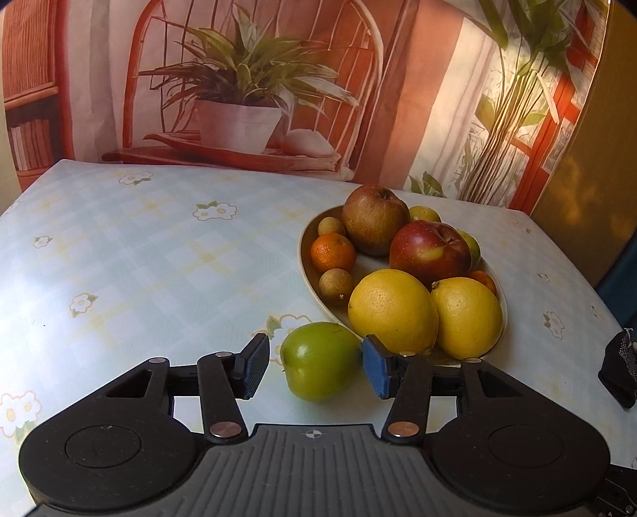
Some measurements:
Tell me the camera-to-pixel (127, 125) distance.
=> about 0.407 metres
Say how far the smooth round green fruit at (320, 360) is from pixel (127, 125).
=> about 0.509 metres
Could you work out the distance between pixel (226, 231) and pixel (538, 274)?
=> about 0.405 metres
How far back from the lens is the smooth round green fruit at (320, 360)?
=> about 0.137 metres
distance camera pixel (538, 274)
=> about 0.344 metres
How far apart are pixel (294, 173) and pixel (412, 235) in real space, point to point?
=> about 0.331 metres
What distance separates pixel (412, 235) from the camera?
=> about 0.224 metres
